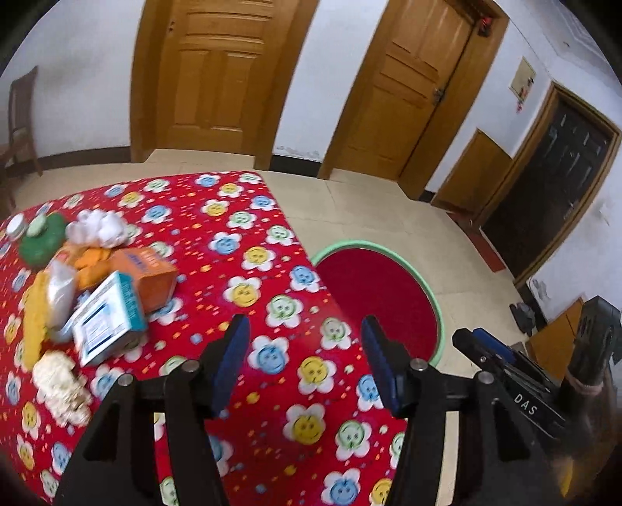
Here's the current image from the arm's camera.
- Which would the camera see as farther away: the orange box @ (150, 276) or the flowered red tablecloth @ (272, 241)? Answer in a sentence.
- Of the orange box @ (150, 276) and the flowered red tablecloth @ (272, 241), the more distant from the viewpoint is the flowered red tablecloth.
- distance from the flowered red tablecloth @ (272, 241) to the white-and-blue box @ (109, 331) in m? Answer in a sentence.
- A string stretched from the flowered red tablecloth @ (272, 241) to the white-and-blue box @ (109, 331) would measure 0.218 metres.
- Which is the more distant of the white-and-blue box @ (109, 331) and the spot at pixel (371, 111)? Answer in a sentence.
- Looking at the white-and-blue box @ (109, 331) and the spot at pixel (371, 111), the one further back is the spot at pixel (371, 111).
- What distance is the spot at pixel (145, 377) from the camera at in m? Answer in a sentence.
- The picture puts the spot at pixel (145, 377) at a depth of 0.151 metres.
- Give me the depth of the spot at pixel (149, 146). Use m. Answer in a sentence.
- The spot at pixel (149, 146) appears at a camera distance of 1.272 metres.
- At what distance from the camera does the spot at pixel (116, 324) appear in m? Answer in a sentence.
- The distance from the camera to the spot at pixel (116, 324) is 0.125 metres.
- Figure out whether the spot at pixel (206, 80) or the spot at pixel (238, 266) is nearer the camera. Answer in a sentence.
- Out of the spot at pixel (238, 266) and the spot at pixel (206, 80), closest to the camera is the spot at pixel (238, 266).
